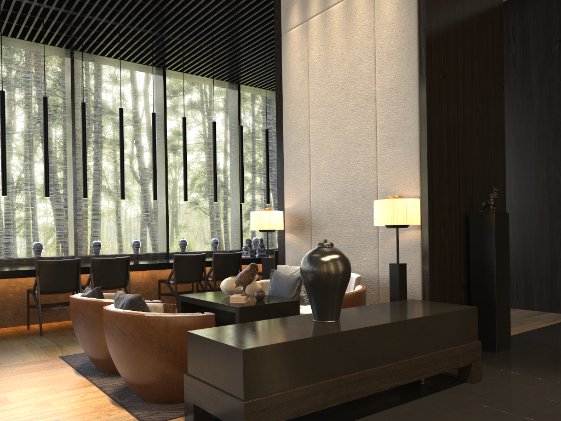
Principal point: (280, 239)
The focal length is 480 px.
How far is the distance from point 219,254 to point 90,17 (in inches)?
141

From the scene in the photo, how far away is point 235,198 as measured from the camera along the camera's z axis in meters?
9.33

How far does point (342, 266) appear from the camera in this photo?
2830 millimetres

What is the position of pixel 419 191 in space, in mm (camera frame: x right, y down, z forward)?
(1192, -409, 4161)

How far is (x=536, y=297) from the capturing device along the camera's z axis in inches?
250

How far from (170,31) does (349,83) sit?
3.38 meters

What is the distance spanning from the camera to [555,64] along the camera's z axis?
6.10 m

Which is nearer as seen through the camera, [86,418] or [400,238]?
[86,418]

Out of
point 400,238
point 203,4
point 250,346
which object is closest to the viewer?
point 250,346

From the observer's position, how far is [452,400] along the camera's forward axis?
298 centimetres

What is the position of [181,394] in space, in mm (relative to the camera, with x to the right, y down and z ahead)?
(-612, 964, 3003)

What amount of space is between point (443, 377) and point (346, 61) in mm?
3119

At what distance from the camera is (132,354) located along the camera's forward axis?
9.61 feet

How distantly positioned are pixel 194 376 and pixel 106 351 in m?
1.31

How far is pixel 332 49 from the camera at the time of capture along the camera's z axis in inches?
196

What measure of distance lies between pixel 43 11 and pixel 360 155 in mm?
4516

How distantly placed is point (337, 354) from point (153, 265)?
448 cm

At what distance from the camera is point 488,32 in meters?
4.64

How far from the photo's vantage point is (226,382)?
7.70ft

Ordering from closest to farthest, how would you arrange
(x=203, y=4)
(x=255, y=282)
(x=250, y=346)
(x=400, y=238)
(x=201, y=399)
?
(x=250, y=346) < (x=201, y=399) < (x=255, y=282) < (x=400, y=238) < (x=203, y=4)

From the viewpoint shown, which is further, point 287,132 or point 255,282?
point 287,132

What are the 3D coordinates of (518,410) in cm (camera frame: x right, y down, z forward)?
(138, 99, 281)

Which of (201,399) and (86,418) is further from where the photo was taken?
(86,418)
